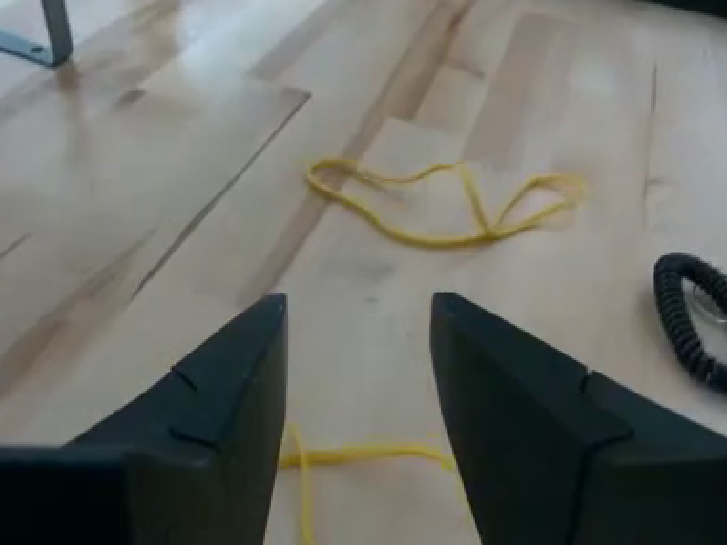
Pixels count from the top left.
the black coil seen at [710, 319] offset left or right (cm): right by 14.6
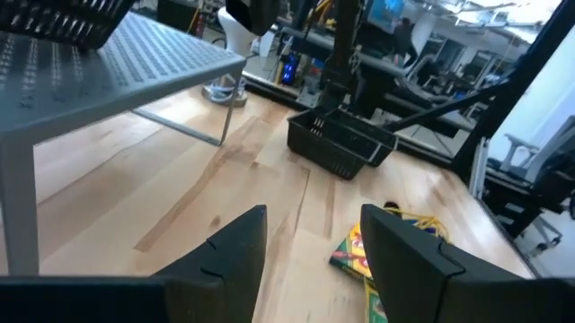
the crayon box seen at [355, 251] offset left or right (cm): right by 6.1
